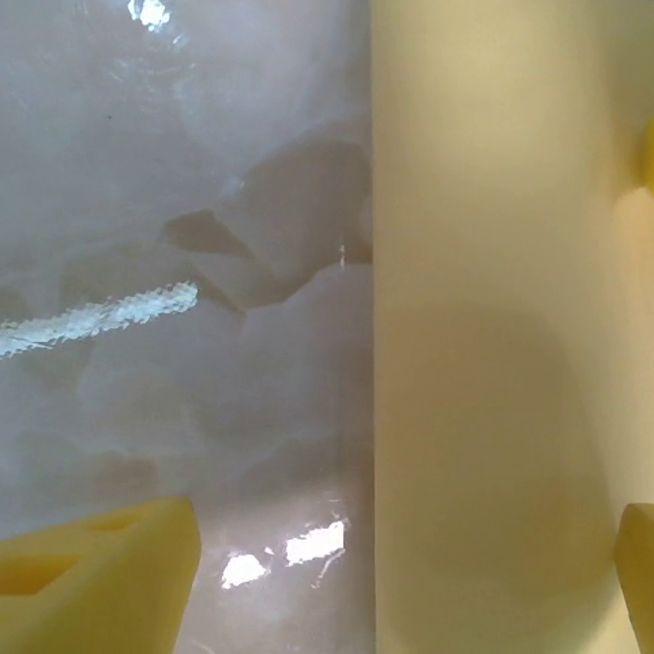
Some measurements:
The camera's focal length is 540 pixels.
[INFO] required lateral move for the paper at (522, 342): right
